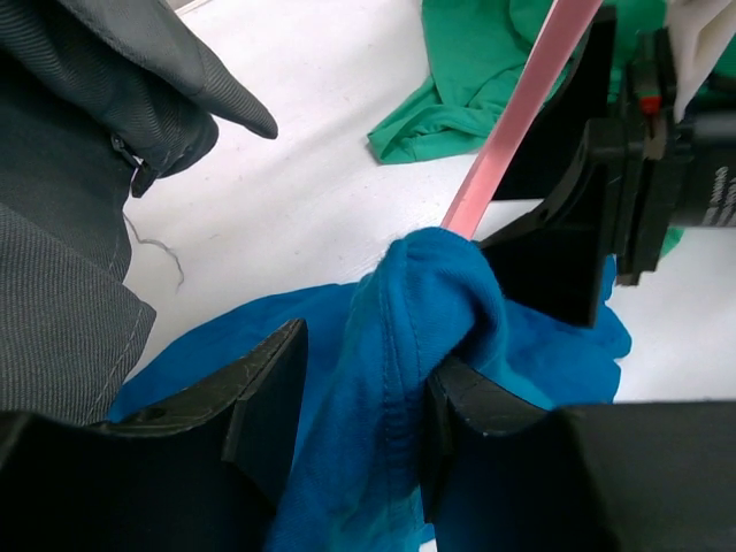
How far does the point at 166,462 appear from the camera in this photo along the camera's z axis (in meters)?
0.050

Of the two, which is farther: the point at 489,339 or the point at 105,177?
the point at 105,177

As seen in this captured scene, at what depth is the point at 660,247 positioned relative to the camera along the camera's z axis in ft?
0.633

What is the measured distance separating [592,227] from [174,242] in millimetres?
375

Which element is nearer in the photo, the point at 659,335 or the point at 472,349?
the point at 472,349

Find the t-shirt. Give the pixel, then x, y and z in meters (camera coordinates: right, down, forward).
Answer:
(427, 299), at (0.014, 0.004, 0.114)

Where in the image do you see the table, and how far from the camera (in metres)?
(334,75), 0.496 metres

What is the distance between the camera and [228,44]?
0.509 meters

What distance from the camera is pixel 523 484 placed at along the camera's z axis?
1.67 inches

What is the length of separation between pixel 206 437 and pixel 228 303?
1.206ft

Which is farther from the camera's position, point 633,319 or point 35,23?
point 633,319

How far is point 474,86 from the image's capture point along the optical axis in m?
0.472

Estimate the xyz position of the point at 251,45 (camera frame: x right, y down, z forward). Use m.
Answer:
(-0.137, -0.270, 0.508)

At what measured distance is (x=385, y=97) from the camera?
48.7 centimetres

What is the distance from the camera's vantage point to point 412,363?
0.106 meters

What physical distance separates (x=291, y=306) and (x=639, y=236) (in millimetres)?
291

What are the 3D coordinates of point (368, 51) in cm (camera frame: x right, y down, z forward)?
(-0.3, -26.2, 50.7)

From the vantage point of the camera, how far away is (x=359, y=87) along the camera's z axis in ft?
1.610

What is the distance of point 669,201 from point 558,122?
0.276 ft
